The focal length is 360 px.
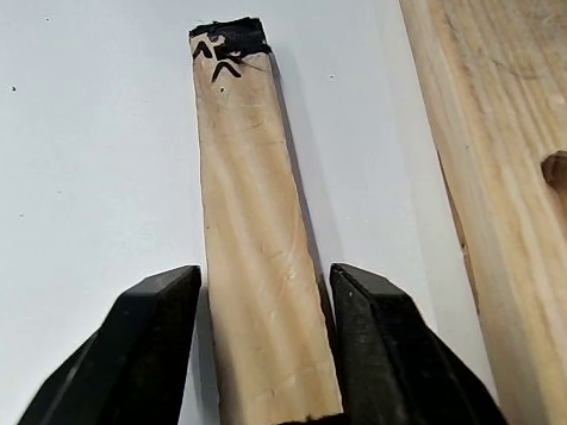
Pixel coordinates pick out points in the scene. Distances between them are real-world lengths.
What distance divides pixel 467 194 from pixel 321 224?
0.139 ft

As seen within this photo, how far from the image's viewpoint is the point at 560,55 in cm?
11.6

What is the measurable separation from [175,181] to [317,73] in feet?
0.224

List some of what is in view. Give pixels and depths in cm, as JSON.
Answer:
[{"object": "short crossbar", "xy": [249, 233], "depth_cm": 9.8}]

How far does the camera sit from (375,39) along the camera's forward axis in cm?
15.2

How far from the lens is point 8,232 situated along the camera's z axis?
0.114 metres

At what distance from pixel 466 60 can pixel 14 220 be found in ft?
0.495

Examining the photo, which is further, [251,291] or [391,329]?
[251,291]

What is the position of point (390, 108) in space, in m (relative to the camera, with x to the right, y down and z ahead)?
(0.039, -0.037, 0.137)

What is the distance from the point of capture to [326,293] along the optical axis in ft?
0.349

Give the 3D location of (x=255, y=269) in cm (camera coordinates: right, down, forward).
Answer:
(-0.7, 1.5, 9.3)

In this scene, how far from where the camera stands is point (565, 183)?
9.6cm

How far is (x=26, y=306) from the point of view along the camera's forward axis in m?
0.104

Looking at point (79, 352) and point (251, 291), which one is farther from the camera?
point (251, 291)

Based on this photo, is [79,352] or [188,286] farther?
[188,286]

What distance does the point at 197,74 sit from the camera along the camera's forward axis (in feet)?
0.404

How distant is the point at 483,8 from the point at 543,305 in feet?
0.324

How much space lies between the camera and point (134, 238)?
0.375ft
